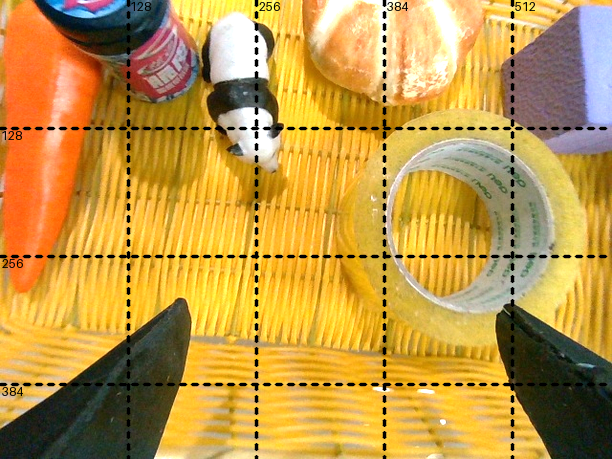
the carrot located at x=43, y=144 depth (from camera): 18.0 cm.
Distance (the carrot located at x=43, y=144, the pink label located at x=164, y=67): 6.9 cm.
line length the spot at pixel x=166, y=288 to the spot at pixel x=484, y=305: 16.0 cm.
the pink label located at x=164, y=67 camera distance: 18.1 cm.
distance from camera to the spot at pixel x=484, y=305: 17.5 cm.
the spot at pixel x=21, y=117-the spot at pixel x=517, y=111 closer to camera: The spot at pixel x=21, y=117.
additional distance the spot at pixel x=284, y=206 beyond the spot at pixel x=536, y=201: 3.5 cm.
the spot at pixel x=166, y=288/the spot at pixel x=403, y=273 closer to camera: The spot at pixel x=403, y=273.
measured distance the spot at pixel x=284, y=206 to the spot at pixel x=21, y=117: 13.3 cm.
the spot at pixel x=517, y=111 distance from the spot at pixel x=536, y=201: 6.7 cm.
